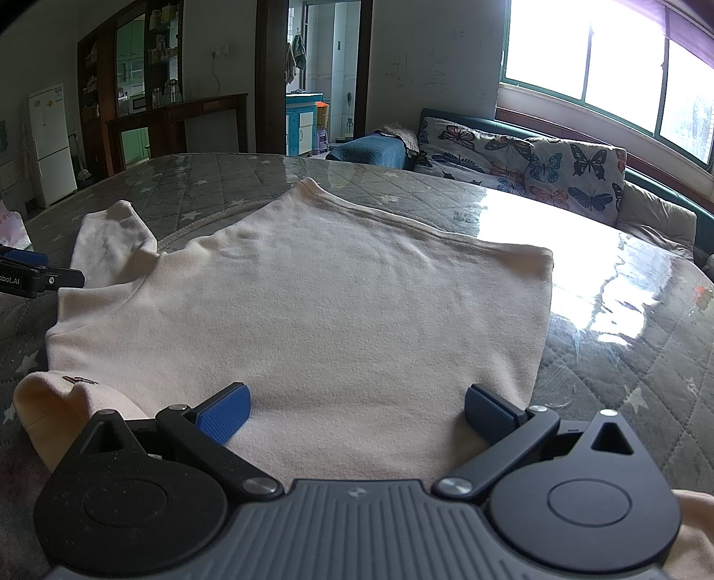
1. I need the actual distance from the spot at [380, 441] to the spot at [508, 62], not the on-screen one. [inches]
About 110.4 in
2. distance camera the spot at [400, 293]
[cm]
About 23.4 cm
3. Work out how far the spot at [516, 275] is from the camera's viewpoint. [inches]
About 10.0 in
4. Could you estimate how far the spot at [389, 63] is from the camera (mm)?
About 1590 mm
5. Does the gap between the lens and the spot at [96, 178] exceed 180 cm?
Yes
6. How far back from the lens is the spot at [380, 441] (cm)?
About 14.0 cm
